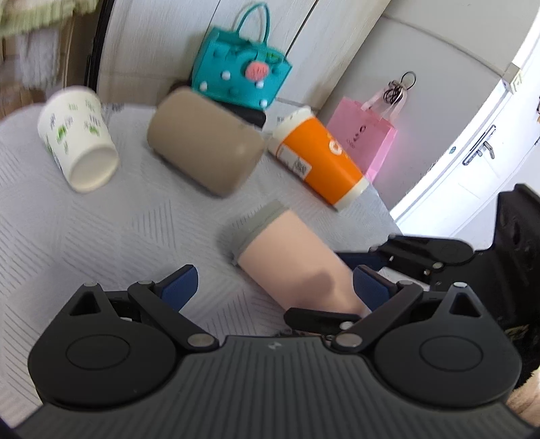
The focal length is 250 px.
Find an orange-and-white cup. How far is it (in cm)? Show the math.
Pixel: (300, 142)
Edges: (282, 121), (350, 202)
Size in pixels = √((350 - 282)² + (202 - 121)²) = 106 px
Physical size ≈ 13.5 cm
Depth = focal length · physical size / size in pixels = 250 · 13.5 / 106 = 31.8 cm
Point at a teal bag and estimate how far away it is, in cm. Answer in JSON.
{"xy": [239, 70], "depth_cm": 68.4}
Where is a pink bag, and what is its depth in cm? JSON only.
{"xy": [362, 131], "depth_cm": 93.7}
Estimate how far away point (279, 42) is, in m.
0.836
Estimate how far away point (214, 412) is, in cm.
3.5
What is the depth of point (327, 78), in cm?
107.4
